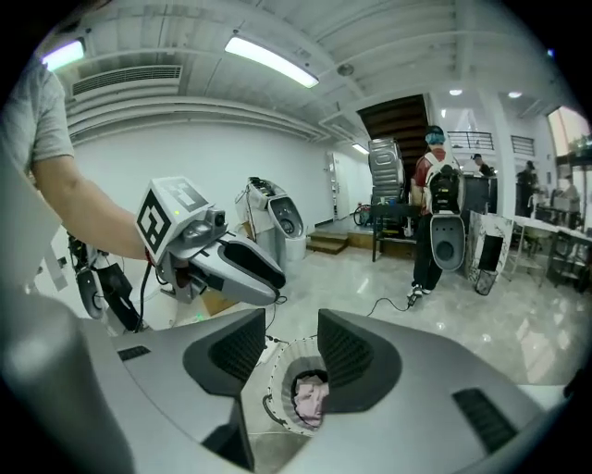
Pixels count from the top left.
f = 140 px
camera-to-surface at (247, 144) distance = 2.16 m
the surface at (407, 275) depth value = 1.47 m
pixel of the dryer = dryer not found
